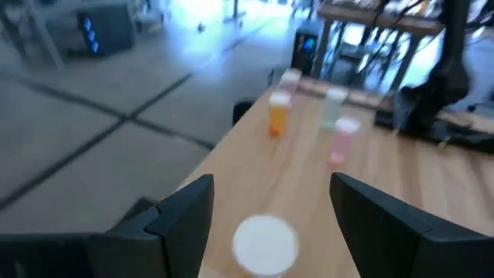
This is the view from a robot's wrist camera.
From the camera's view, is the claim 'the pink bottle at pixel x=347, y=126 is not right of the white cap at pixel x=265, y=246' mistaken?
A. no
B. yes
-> B. yes
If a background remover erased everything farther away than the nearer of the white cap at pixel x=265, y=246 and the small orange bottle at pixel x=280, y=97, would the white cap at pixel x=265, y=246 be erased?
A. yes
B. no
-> B. no
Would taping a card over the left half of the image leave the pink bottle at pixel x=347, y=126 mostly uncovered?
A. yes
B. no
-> A. yes
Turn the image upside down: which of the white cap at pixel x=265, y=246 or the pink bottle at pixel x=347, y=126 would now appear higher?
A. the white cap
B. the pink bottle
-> A. the white cap
